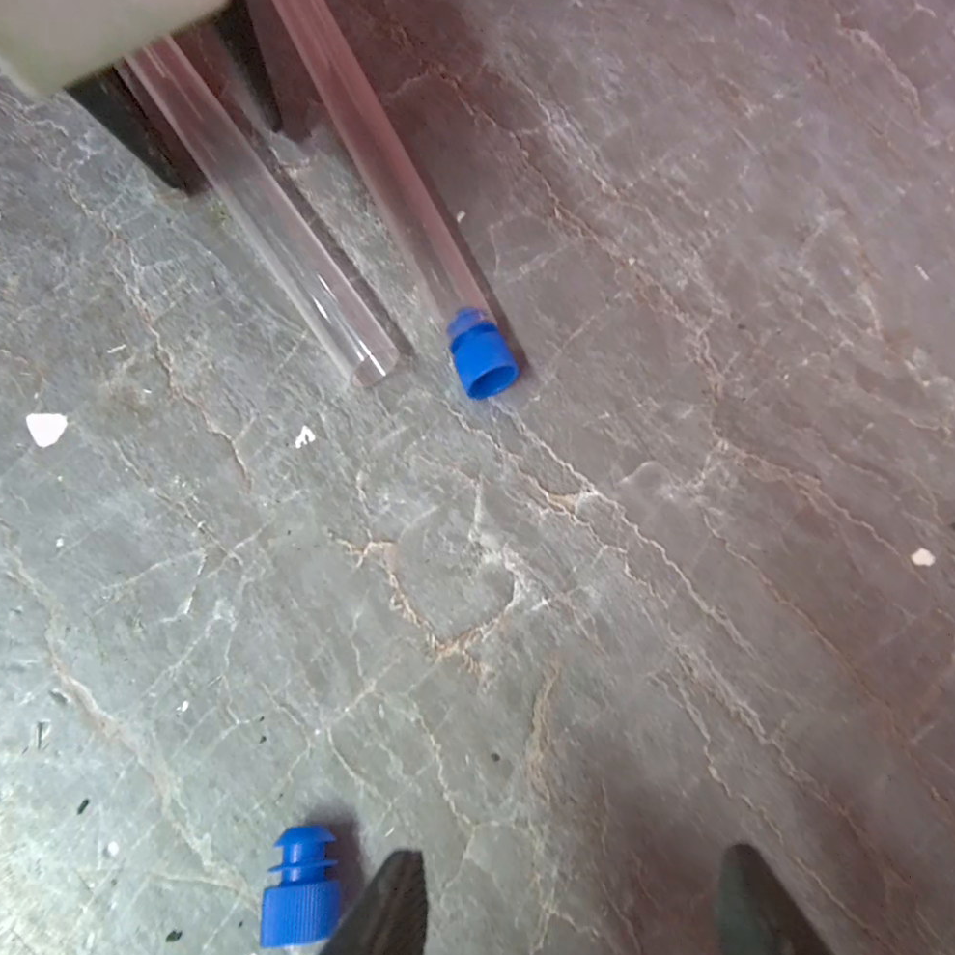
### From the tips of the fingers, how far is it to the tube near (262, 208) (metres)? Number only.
0.185

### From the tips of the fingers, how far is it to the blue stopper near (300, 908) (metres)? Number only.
0.069

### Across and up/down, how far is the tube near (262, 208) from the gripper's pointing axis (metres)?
left 0.088, up 0.082

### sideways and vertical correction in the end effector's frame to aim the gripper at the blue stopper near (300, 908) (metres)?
left 0.054, down 0.035

